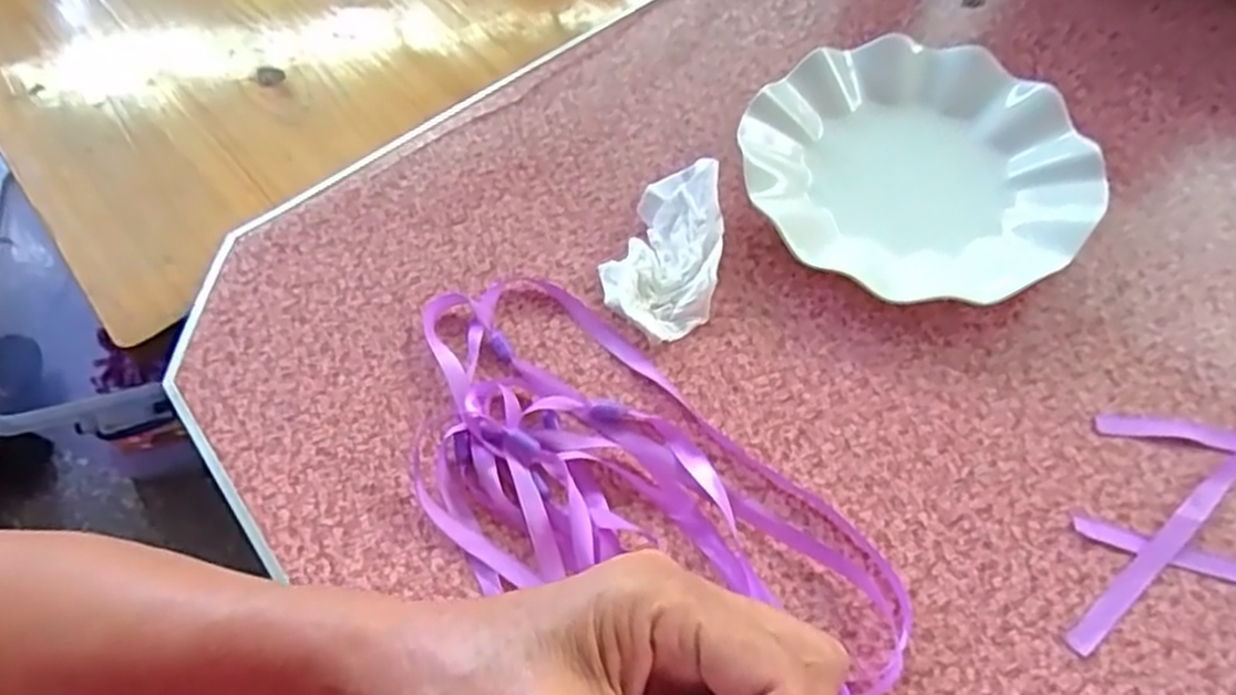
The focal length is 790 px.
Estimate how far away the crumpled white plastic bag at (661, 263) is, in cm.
42.3
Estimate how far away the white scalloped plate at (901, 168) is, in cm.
44.3
